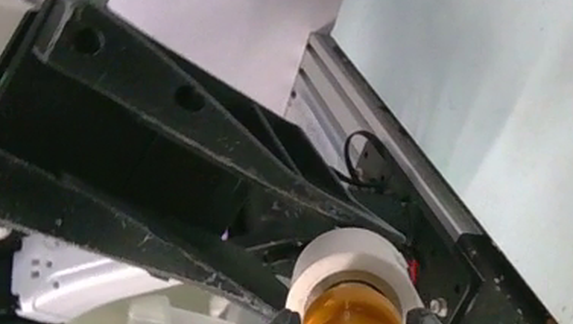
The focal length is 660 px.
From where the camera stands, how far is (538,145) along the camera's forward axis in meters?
0.403

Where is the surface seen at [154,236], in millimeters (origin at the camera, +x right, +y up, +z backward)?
(-41, -24, -210)

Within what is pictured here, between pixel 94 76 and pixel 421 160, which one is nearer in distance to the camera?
pixel 94 76

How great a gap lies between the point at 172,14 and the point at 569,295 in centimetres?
50.3

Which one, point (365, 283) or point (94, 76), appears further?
point (94, 76)

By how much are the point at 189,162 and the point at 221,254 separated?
0.104 feet

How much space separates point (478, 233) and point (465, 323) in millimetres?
64

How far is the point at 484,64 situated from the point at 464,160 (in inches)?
2.73

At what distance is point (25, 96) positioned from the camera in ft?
0.669

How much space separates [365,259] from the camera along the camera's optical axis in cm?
17.3

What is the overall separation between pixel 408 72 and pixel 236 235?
0.372 m

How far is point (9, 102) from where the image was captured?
0.666 ft

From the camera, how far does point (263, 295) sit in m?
0.209

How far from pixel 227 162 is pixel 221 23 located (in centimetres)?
54.3

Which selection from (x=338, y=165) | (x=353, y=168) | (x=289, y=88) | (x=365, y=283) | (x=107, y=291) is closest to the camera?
(x=365, y=283)

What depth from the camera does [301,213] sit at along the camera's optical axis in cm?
21.0

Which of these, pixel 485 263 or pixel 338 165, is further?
pixel 338 165

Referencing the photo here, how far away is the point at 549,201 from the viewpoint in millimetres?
388

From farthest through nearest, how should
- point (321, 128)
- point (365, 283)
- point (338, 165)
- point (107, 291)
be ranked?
point (321, 128) → point (338, 165) → point (107, 291) → point (365, 283)

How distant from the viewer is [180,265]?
0.693ft

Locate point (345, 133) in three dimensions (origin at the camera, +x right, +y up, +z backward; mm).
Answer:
(60, 27, -651)

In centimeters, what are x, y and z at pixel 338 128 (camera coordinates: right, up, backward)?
(5.4, 3.2, -66.6)

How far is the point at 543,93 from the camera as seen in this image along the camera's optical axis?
40.5 centimetres
